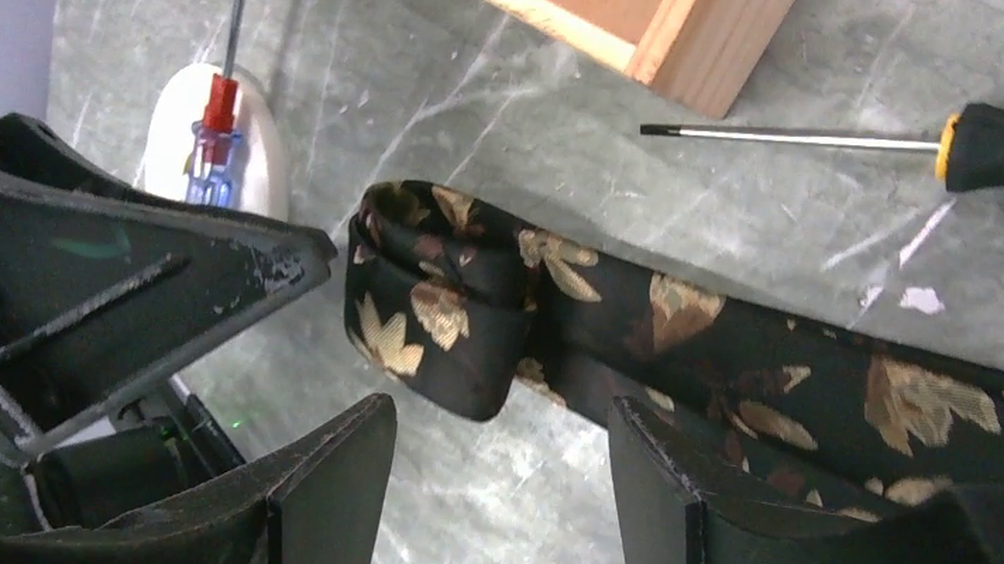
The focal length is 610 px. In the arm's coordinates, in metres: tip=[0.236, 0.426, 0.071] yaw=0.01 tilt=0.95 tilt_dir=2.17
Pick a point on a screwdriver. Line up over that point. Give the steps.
Screwdriver: at (1000, 147)
Where the gripper would land: (603, 376)
Error right in the image ≈ 0.093 m
Error up in the image ≈ 0.058 m
Image right, in the arm's axes = (cos(yaw), sin(yaw)) = (cos(0.01), sin(0.01)) = (1.000, 0.010)
Image up, in the arm's axes = (-sin(yaw), cos(yaw)) = (-0.010, 1.000)
Move = error right × image right + error up × image up = 0.093 × (1.000, 0.010) + 0.058 × (-0.010, 1.000) = (0.092, 0.059) m
Target = tip + move = (0.236, 0.426) + (0.092, 0.059) = (0.328, 0.485) m
Distance to move = √(0.092² + 0.059²) = 0.109 m
Lined up to begin with (within 0.02 m)? 0.109 ≥ 0.02, so no
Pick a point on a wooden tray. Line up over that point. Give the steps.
Wooden tray: at (686, 44)
Where the gripper would land: (603, 376)
Error right in the image ≈ 0.040 m
Error up in the image ≈ 0.080 m
Image right, in the arm's axes = (cos(yaw), sin(yaw)) = (cos(0.01), sin(0.01)) = (1.000, 0.010)
Image up, in the arm's axes = (-sin(yaw), cos(yaw)) = (-0.010, 1.000)
Move = error right × image right + error up × image up = 0.040 × (1.000, 0.010) + 0.080 × (-0.010, 1.000) = (0.039, 0.080) m
Target = tip + move = (0.236, 0.426) + (0.039, 0.080) = (0.275, 0.506) m
Distance to move = √(0.039² + 0.080²) = 0.089 m
Lined up to begin with (within 0.02 m)? 0.089 ≥ 0.02, so no
